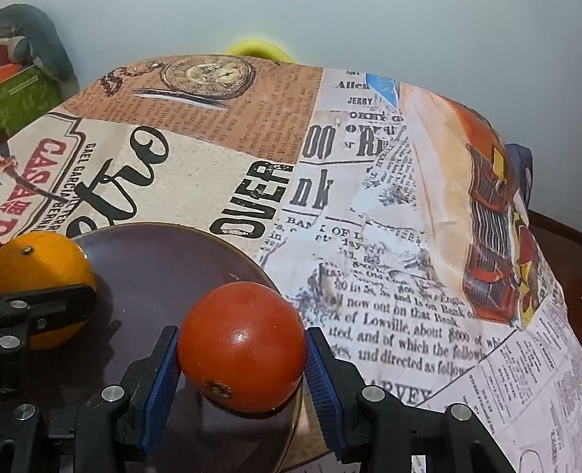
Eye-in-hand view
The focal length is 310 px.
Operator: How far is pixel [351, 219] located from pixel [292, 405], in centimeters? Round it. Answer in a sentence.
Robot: The 3D distance between pixel [351, 219] and pixel [292, 405] comes to 17 cm.
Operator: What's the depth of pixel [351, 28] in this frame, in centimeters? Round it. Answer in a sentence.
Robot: The z-distance from the camera to pixel [351, 28] is 91 cm.
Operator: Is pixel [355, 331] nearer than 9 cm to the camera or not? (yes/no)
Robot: no
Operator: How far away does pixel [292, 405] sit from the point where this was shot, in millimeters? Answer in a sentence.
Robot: Along the camera's viewing axis, pixel [292, 405] is 112 mm out.
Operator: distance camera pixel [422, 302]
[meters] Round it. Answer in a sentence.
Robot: Seen from the camera, pixel [422, 302] lies at a depth of 0.18 m.
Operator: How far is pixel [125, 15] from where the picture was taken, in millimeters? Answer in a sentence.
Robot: Pixel [125, 15] sits 873 mm from the camera.
